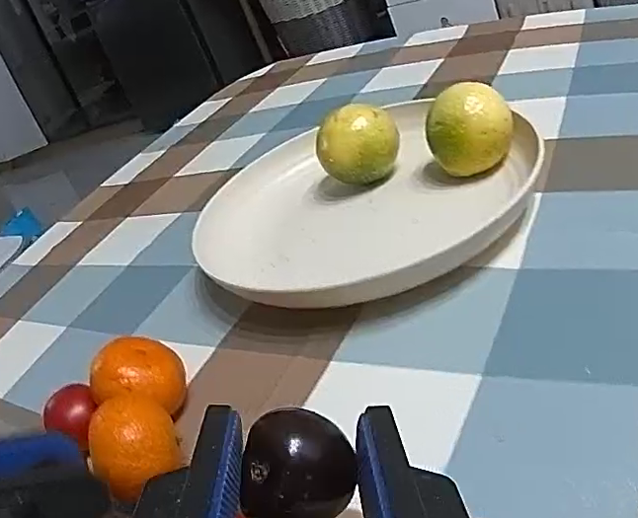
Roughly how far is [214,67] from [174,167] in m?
1.79

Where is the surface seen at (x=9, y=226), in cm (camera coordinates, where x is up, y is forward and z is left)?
(8.2, 130.1, 72.9)

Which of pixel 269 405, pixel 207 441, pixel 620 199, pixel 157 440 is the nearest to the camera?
pixel 207 441

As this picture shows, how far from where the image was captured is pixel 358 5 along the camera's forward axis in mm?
1932

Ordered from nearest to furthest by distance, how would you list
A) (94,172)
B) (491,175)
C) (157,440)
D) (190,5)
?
(157,440)
(491,175)
(190,5)
(94,172)

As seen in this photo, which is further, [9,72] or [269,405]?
[9,72]

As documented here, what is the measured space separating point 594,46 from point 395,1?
58.09 inches

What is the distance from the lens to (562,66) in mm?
442

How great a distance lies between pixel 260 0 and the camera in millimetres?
2012

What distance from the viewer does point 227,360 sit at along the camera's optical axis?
27.6 centimetres

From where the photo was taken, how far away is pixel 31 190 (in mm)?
2736

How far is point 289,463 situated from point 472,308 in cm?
15.3

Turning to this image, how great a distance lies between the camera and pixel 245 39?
2.31 m

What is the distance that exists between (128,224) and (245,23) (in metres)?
2.05

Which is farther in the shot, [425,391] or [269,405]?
[269,405]

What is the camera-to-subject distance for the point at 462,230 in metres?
0.29

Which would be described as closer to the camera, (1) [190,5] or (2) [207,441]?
(2) [207,441]

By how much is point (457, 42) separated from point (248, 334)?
42.4 cm

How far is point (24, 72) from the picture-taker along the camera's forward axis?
9.058 feet

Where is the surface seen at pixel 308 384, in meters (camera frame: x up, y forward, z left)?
(-0.051, 0.245, 0.004)

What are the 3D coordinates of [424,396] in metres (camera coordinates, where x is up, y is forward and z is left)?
(-0.050, 0.218, -0.039)

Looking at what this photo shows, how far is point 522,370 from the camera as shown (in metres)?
0.21

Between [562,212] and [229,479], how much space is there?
0.770ft
